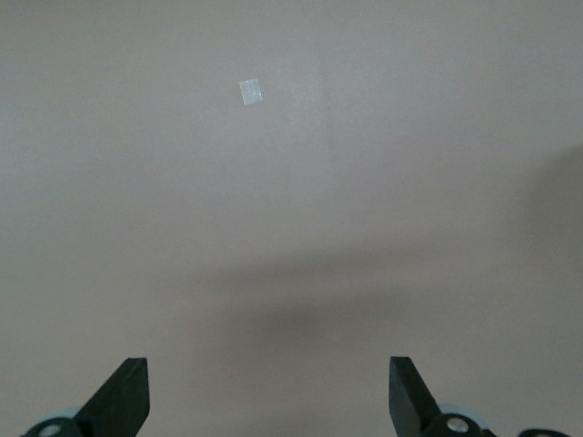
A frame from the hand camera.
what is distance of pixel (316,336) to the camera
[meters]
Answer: 0.565m
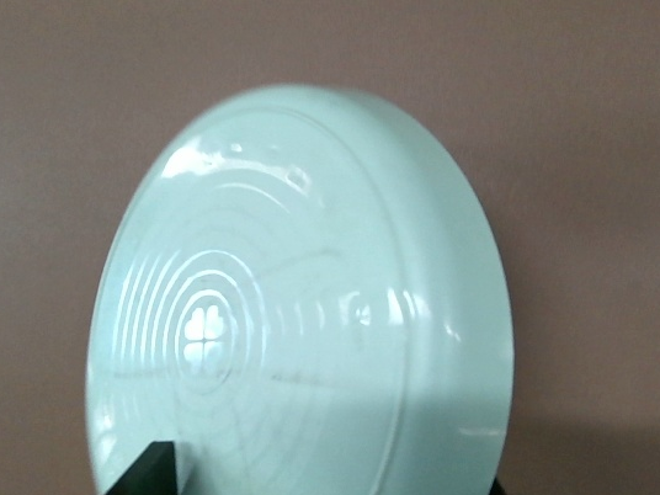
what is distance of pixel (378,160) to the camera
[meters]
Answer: 0.116m
